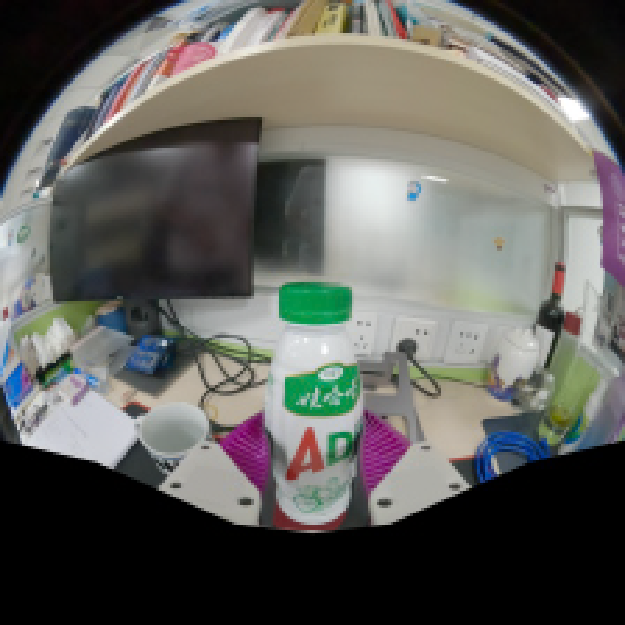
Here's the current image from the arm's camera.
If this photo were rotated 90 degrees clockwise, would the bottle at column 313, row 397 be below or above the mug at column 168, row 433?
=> below
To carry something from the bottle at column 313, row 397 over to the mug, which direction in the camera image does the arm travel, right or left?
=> left
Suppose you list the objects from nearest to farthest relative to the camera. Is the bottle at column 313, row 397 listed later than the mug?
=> no
